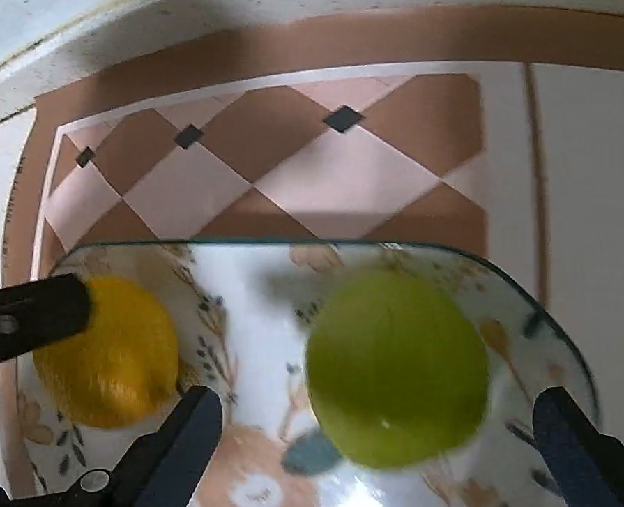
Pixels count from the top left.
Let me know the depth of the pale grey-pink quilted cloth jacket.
I can't spot any pale grey-pink quilted cloth jacket.

Estimate how far from the lens pixel (390, 42) is.
Approximately 7.4 in

Point to the green fruit.
(397, 365)

Find a yellow lemon and give the pixel.
(114, 358)

How far into the scene is the checkered mat at (268, 149), counting from the camera?
Approximately 7.8 in

